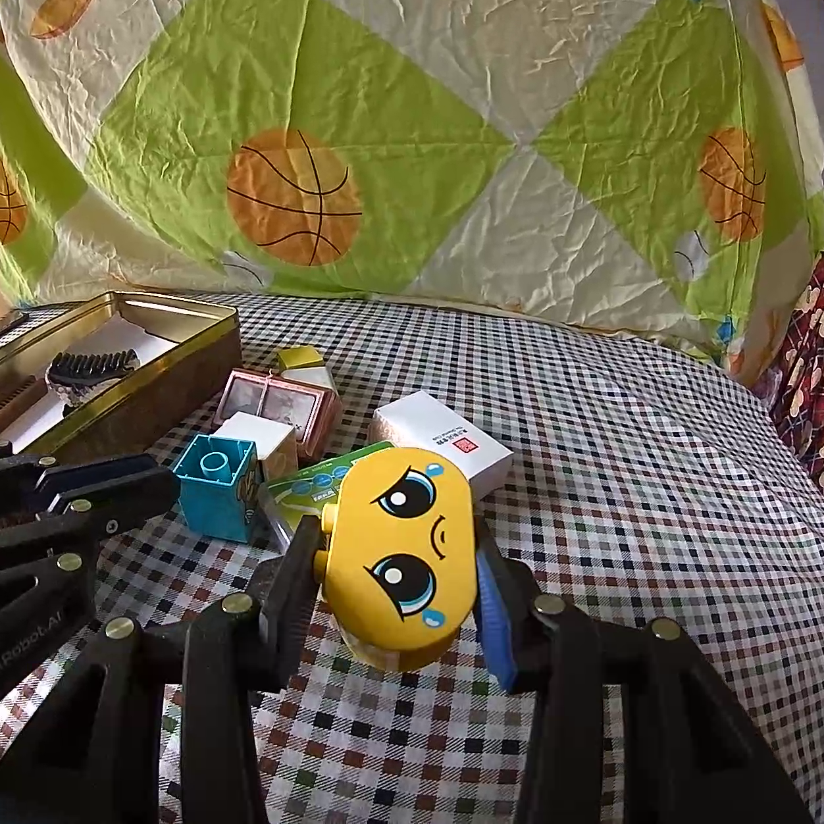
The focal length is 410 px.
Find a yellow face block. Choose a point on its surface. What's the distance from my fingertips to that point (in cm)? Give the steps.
Where the fingertips would meet: at (392, 532), depth ≈ 12.9 cm
Yellow face block: at (401, 558), depth ≈ 9.8 cm
Ahead = object depth - fingertip depth = 9.8 - 12.9 = -3.1 cm
Right of the fingertips ≈ 0.2 cm
Down from the fingertips ≈ -0.2 cm
Straight-line distance = √(ahead² + right² + down²) = √((-3.1)² + 0.2² + (-0.2)²) = 3.1 cm
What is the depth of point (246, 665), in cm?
6.4
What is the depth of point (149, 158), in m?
0.339
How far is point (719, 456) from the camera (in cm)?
25.9
